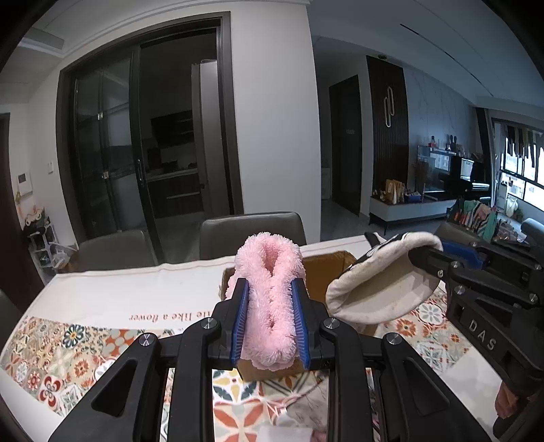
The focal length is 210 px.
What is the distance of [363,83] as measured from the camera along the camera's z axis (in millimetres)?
1990

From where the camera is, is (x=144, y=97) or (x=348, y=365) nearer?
(x=348, y=365)

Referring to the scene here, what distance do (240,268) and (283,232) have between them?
0.602 m

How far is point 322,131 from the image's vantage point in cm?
335.3

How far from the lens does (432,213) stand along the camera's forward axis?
89.21 inches

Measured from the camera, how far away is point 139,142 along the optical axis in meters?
1.210

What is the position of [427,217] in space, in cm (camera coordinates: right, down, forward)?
(218.7, -18.8, 229.3)

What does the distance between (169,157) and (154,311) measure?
11.271ft

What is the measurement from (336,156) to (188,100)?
2631 millimetres

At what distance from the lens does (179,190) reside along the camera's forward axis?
10.212ft

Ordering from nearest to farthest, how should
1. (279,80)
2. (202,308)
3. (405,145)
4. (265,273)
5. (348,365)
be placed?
(348,365), (265,273), (202,308), (279,80), (405,145)

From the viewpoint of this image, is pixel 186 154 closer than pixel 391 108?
No

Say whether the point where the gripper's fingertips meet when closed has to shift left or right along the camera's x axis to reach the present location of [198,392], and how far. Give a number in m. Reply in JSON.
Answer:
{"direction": "left", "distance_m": 0.020}

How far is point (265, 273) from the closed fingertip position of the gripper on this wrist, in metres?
0.014

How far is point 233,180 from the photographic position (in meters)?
1.385

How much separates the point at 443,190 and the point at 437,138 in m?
0.877

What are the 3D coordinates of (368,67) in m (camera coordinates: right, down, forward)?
(1.218, -2.030, 1.777)

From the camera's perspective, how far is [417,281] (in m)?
0.128

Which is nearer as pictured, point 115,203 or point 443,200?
point 115,203

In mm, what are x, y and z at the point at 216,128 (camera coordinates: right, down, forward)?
(-379, -734, 1336)

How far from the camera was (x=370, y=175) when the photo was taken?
2.423 meters

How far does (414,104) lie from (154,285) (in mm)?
3451

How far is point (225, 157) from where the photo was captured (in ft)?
4.463

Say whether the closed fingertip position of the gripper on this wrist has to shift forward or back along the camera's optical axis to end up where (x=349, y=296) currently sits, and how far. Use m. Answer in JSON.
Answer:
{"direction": "forward", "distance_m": 0.024}

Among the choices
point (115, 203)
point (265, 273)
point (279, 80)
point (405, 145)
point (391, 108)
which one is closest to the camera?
point (265, 273)

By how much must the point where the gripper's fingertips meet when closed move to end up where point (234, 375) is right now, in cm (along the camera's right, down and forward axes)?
(-6.2, 21.7, 16.8)

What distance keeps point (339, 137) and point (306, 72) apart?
7.020 feet
